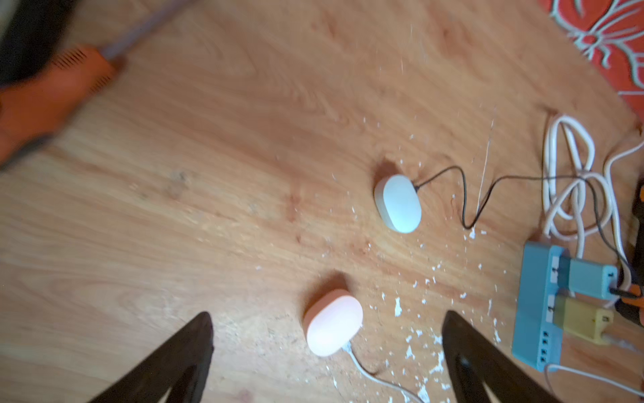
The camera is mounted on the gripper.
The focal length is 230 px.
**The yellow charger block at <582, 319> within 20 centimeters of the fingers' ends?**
No.

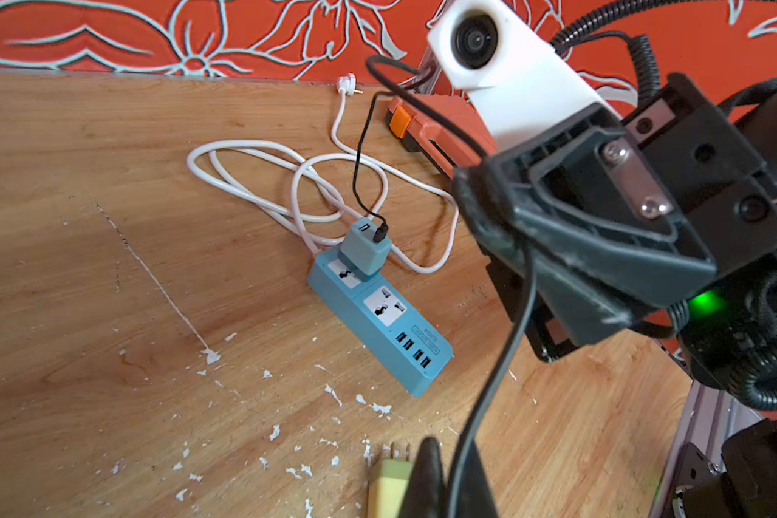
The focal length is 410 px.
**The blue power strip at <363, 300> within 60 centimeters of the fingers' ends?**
Yes.

